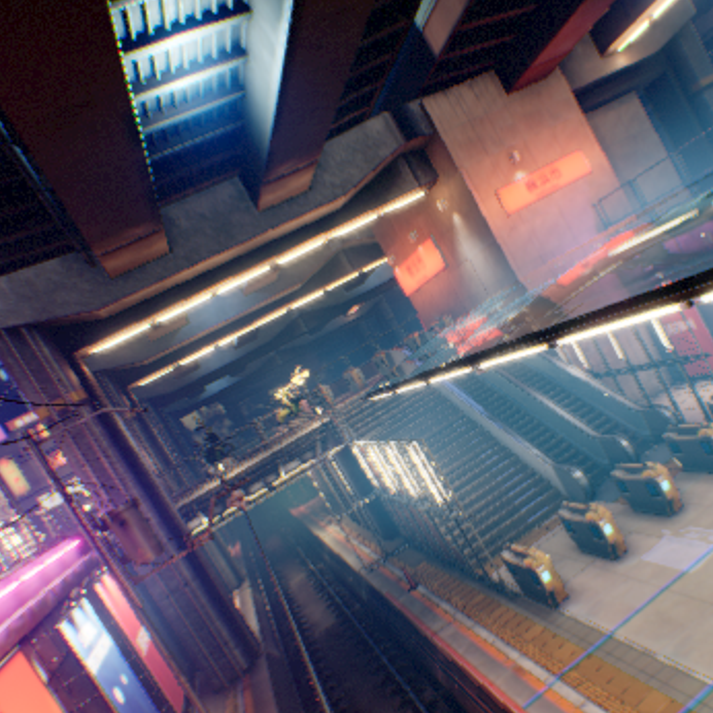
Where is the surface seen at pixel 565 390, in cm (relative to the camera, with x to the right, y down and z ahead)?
(851, 139, 2556)

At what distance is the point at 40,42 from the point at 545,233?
19816 millimetres

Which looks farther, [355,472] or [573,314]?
[355,472]

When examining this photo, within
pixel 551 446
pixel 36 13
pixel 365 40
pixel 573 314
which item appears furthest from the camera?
pixel 573 314

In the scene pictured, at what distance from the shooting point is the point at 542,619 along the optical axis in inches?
582

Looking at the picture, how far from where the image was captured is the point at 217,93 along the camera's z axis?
1852cm

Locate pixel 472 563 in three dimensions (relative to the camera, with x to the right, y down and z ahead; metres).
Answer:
(3.72, 6.51, 20.00)

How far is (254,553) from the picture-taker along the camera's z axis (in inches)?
2079

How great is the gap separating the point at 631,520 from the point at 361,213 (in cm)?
1595

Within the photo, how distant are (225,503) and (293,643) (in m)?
6.64

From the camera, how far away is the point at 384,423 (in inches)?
1059

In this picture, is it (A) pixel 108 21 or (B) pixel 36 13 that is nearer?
(B) pixel 36 13

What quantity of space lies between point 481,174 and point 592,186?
506 cm

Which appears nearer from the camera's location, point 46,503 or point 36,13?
point 36,13

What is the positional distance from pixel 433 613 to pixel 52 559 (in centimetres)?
1068

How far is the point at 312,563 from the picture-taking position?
120 feet

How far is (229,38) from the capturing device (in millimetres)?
16358

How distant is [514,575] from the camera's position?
16.5 metres

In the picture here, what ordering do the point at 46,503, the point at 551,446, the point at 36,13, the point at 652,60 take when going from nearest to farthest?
the point at 36,13 → the point at 551,446 → the point at 652,60 → the point at 46,503

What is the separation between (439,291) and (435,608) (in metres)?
18.2

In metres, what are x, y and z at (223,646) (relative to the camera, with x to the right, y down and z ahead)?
(-4.36, 9.89, 22.75)

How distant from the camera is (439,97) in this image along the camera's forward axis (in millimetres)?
26261

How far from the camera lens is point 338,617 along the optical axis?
27.0 m
